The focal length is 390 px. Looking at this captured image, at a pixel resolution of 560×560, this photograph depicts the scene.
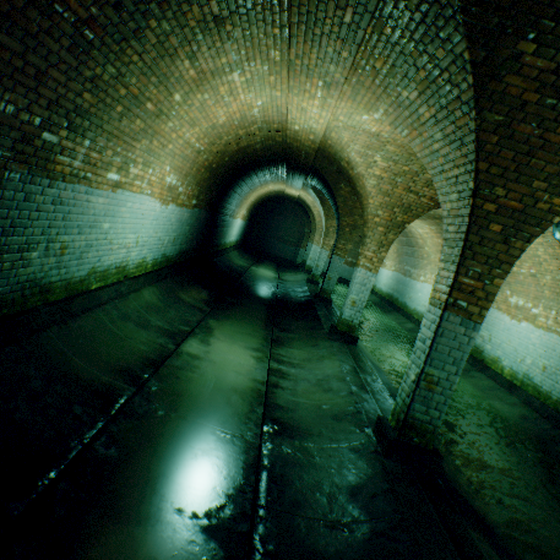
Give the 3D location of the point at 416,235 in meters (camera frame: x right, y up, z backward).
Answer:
(6.60, 2.22, -19.07)

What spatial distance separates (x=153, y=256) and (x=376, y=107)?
5.65m

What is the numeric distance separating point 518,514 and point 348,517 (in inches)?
128

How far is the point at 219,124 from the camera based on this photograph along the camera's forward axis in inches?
302

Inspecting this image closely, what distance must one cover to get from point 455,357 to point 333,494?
1994mm

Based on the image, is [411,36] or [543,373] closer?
[411,36]

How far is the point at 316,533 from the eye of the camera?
11.8 feet

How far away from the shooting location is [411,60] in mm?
3964

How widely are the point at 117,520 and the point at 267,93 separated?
6.31 meters

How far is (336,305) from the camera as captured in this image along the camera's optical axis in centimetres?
1726

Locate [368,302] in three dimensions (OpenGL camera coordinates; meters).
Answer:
(5.18, -1.20, -23.39)

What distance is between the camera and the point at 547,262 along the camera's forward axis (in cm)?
1007

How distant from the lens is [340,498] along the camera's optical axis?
4080 millimetres

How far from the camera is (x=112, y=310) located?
21.2 feet

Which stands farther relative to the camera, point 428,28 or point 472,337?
point 472,337

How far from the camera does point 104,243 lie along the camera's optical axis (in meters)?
5.98

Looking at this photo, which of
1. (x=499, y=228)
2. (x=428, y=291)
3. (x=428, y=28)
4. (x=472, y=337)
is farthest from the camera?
(x=428, y=291)

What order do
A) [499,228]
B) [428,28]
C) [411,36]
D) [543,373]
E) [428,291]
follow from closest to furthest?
[428,28] < [411,36] < [499,228] < [543,373] < [428,291]

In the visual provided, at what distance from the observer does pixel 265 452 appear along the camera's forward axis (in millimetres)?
4604

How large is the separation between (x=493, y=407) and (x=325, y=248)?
11.1m

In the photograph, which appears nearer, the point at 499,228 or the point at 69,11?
the point at 69,11

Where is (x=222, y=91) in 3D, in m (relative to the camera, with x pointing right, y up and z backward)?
(-0.94, 3.10, -6.15)

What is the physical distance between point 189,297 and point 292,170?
6.75 meters
